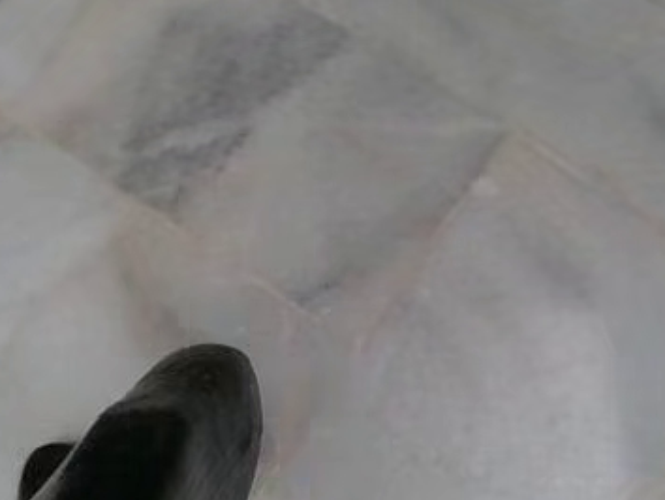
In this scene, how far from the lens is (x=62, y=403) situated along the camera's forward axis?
702 mm

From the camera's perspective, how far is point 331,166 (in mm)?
725

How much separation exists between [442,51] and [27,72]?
1.374 feet

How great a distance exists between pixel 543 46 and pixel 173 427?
725mm

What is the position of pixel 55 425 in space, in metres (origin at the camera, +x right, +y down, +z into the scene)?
(-0.253, 0.162, 0.698)

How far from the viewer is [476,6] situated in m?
0.752

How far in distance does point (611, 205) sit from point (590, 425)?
7.79 inches

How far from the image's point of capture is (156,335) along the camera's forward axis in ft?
2.317

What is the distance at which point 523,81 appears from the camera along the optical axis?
72.3 centimetres

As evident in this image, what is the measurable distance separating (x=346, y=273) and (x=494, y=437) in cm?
19.6

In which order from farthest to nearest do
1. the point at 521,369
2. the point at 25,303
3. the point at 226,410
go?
the point at 25,303 → the point at 521,369 → the point at 226,410

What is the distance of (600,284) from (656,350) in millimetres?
74

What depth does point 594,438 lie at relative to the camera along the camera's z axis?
62.6 cm

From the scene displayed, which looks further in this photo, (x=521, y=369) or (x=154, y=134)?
(x=154, y=134)

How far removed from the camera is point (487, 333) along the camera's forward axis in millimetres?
662

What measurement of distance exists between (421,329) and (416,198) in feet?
0.403

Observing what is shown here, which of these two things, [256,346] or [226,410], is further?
[256,346]

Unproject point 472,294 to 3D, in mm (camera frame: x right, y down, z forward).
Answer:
(125, 41, 674)

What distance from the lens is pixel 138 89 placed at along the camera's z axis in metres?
0.778

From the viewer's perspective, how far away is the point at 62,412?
700 millimetres

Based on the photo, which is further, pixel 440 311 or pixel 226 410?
pixel 440 311

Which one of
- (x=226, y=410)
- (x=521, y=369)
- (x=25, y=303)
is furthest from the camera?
(x=25, y=303)

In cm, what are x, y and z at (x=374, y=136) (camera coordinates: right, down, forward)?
(4.1, -10.5, 72.8)
